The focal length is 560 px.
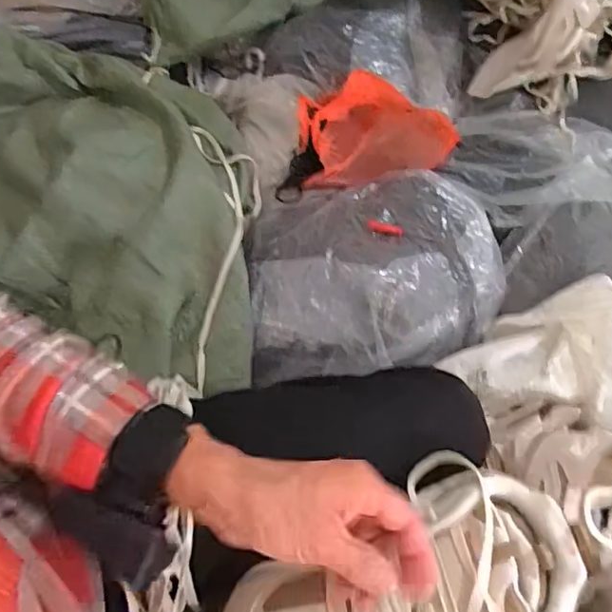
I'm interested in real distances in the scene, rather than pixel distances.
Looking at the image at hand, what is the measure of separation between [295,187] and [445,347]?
344mm

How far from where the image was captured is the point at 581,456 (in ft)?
1.567

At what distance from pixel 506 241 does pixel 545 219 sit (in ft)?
0.229

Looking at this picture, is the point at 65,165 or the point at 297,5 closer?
the point at 65,165

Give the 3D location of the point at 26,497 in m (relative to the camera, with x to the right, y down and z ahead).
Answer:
(-0.169, 0.115, 0.381)

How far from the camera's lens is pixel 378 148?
2.985 ft

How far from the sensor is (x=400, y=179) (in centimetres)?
85.5

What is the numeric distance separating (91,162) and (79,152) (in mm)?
24

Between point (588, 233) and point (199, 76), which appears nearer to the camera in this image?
point (588, 233)

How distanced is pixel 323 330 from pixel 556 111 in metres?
0.579

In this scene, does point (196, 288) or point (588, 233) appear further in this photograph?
point (588, 233)

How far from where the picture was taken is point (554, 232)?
33.35 inches

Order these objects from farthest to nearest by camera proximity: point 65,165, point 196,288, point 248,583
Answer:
point 65,165 > point 196,288 > point 248,583

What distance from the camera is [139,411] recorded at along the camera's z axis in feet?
1.114

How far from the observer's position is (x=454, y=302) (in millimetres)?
756

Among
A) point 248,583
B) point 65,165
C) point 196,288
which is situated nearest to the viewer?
point 248,583

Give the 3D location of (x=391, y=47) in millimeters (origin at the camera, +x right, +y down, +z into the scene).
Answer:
(154, -465, 962)

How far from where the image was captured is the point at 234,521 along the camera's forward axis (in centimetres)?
32.1

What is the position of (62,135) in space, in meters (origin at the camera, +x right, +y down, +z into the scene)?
(-0.343, -0.249, 0.838)

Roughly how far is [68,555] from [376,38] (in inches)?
35.92

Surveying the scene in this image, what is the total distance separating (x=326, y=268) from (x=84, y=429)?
1.498 feet

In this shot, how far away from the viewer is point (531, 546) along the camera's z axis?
0.397 meters

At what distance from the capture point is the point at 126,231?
780 mm
